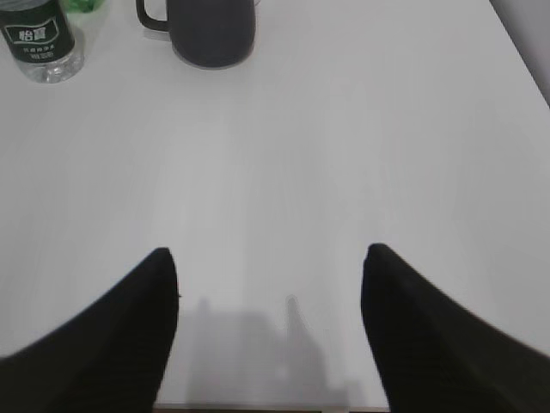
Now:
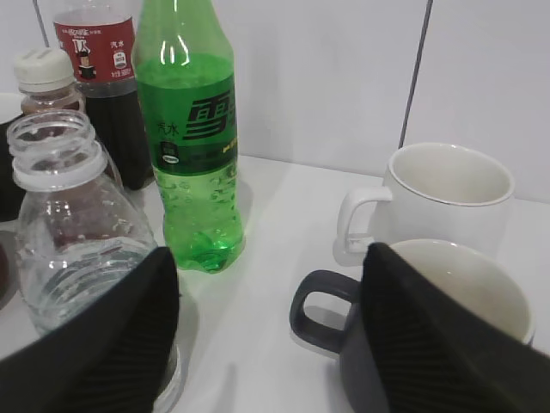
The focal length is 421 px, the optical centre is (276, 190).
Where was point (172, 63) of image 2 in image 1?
out of view
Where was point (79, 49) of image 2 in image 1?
out of view
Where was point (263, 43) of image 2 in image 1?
out of view
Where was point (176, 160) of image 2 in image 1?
out of view
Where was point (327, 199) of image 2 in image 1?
out of view
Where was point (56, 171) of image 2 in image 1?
out of view
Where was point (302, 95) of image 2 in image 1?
out of view
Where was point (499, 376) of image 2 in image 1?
on the gripper
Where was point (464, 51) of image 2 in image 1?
out of view
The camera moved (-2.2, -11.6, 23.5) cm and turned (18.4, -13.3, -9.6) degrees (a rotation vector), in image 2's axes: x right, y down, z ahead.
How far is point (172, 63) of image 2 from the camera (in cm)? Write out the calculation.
Same point in image 1: out of view, so can't triangulate
Depth: about 23.4 cm
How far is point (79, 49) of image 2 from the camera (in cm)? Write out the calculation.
Same point in image 1: out of view, so can't triangulate
Depth: about 33.4 cm
